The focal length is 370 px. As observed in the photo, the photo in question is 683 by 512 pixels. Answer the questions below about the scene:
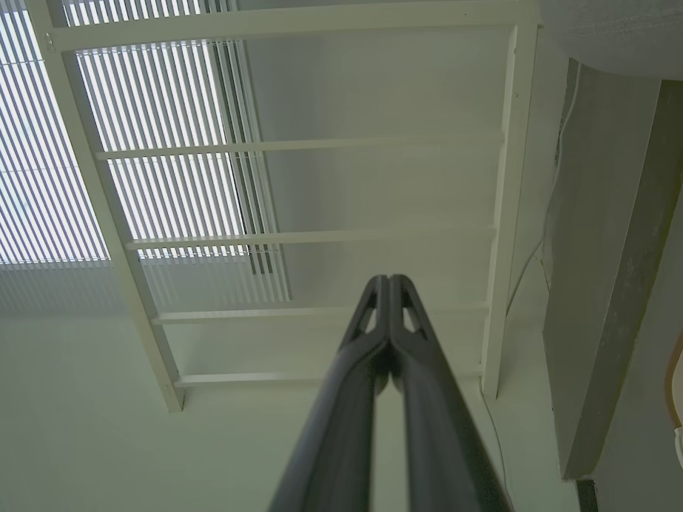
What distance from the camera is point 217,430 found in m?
1.048

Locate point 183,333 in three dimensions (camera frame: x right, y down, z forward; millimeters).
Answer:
(-475, 235, 1149)

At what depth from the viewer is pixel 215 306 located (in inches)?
46.53

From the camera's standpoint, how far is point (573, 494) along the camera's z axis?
0.830 metres

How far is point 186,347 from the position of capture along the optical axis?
44.65 inches

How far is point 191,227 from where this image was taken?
1.061m

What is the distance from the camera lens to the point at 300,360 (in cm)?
106.4

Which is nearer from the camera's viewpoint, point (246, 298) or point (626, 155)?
point (626, 155)

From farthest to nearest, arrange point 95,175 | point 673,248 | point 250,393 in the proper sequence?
point 250,393 → point 95,175 → point 673,248

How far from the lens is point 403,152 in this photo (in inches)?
37.50

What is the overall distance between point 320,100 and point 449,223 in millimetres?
480

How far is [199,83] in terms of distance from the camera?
35.44 inches

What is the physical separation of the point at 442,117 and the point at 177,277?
2.941 ft

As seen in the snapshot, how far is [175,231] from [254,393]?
50.7cm

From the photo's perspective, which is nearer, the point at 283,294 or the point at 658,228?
the point at 658,228

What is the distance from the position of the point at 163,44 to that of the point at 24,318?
1.118 meters

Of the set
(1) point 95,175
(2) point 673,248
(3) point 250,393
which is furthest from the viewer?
(3) point 250,393

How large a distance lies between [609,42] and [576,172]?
55.8cm

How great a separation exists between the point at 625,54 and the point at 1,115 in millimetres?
1454

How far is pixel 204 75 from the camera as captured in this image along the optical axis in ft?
2.932

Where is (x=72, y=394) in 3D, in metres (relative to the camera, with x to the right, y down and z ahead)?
(-0.811, 0.421, 1.155)

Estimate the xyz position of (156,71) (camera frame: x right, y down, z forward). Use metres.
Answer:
(-0.436, -0.438, 0.895)

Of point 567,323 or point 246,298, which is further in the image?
point 246,298
